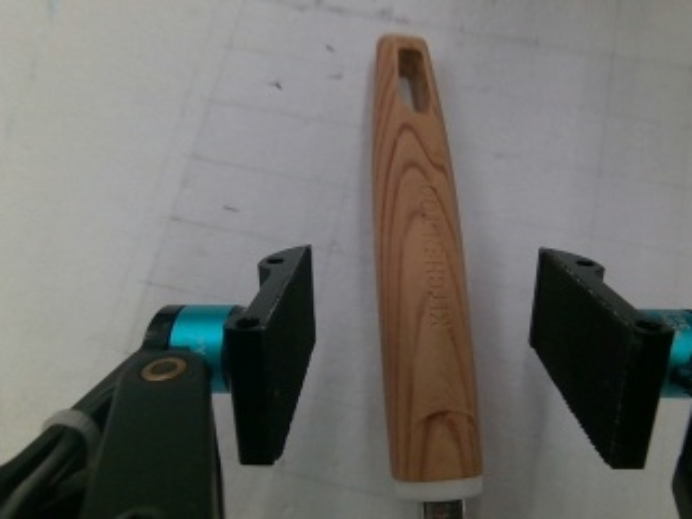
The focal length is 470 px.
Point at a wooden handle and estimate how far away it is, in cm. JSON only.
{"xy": [422, 260], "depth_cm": 11.2}
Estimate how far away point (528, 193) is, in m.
0.135
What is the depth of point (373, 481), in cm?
11.7
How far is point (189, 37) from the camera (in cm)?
15.0
